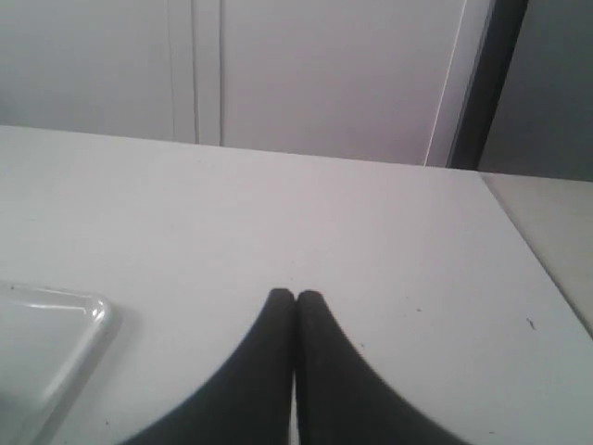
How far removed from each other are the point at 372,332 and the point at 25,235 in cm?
38.4

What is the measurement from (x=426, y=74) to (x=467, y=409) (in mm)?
897

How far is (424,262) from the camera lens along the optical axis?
1.689 feet

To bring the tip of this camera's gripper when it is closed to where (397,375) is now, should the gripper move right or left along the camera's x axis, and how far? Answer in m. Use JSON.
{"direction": "right", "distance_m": 0.083}

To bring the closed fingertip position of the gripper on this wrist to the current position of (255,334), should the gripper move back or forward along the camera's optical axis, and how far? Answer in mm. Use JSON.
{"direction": "back", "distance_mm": 28}

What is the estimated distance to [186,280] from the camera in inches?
17.98

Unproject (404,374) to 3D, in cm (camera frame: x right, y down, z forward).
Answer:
(8.9, 13.9, 37.4)

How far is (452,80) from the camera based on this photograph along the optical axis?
1101mm

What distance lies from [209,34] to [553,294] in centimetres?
93.1

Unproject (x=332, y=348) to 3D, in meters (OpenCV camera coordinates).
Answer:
(0.007, 0.027, 0.087)

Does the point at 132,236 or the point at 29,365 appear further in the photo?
the point at 132,236

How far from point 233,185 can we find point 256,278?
0.21 m

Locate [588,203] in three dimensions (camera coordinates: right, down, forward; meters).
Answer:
(0.446, 0.000, 0.701)

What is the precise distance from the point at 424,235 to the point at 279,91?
2.254 feet

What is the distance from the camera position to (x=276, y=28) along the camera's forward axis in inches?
42.24

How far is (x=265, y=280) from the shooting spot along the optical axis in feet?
1.52

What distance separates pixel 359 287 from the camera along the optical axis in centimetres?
46.6

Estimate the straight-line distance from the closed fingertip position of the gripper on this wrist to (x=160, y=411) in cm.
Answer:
25.7

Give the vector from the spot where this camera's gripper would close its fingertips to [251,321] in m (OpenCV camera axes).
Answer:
(-0.039, 0.074, 0.293)

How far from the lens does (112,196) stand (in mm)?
597

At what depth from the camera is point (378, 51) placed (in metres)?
1.08

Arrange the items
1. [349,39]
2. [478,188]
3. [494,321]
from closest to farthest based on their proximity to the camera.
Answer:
[494,321] → [478,188] → [349,39]

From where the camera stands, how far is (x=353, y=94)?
1133 mm

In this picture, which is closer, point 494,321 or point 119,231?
point 494,321

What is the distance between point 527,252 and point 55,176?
622mm

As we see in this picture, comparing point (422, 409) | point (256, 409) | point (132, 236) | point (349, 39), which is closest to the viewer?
point (256, 409)
